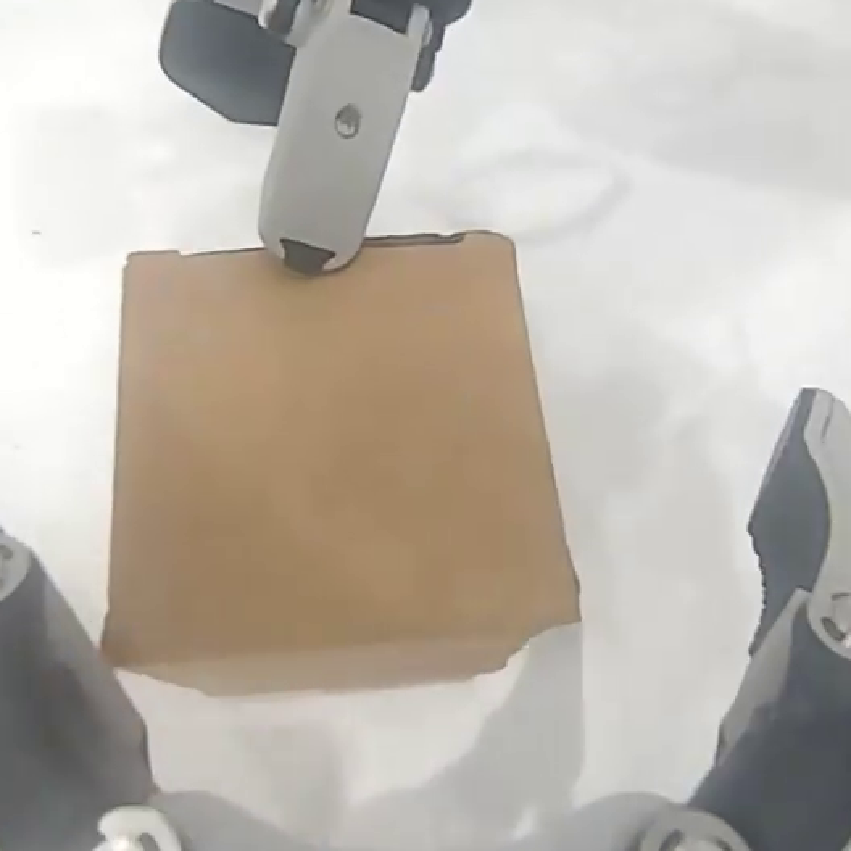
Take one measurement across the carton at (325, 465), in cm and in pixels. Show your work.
True size ≈ 7.9 cm
Opposite edges: (115, 480), (550, 451)
Size in pixels = √((550 − 115)² + (480 − 451)²) = 436 px
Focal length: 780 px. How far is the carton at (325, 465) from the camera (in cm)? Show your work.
Distance = focal length × true size / size in pixels = 780 × 7.9 / 436 = 14.1 cm
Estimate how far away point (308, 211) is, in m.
0.151
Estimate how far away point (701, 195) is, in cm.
28.2
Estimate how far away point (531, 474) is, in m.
0.142
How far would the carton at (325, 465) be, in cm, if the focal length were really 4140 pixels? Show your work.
Distance = focal length × true size / size in pixels = 4140 × 7.9 / 436 = 75.0 cm
